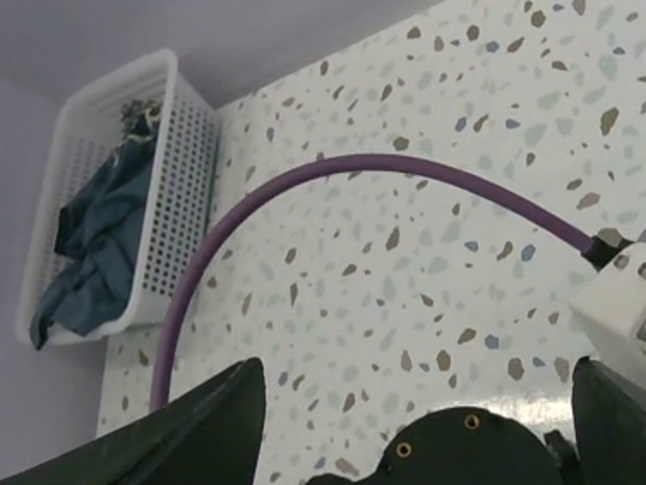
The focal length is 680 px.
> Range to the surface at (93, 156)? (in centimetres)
100.9 centimetres
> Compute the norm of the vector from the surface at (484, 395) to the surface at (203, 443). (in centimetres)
47.3 centimetres
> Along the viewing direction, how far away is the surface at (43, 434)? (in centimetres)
90.6 centimetres
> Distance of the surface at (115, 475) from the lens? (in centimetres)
8.3 centimetres
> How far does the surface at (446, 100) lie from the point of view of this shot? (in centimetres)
66.9 centimetres
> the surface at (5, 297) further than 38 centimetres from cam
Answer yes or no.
Yes
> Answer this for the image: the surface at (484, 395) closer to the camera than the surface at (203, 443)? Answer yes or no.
No
